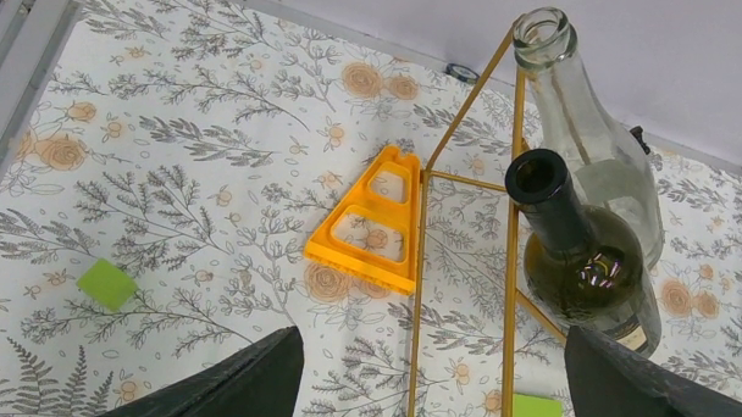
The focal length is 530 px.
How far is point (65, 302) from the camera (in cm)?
37.0
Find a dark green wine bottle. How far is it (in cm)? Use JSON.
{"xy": [588, 281], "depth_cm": 30.6}
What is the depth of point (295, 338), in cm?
14.1
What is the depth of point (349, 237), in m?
0.453
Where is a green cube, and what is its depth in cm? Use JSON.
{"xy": [110, 287], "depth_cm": 36.0}
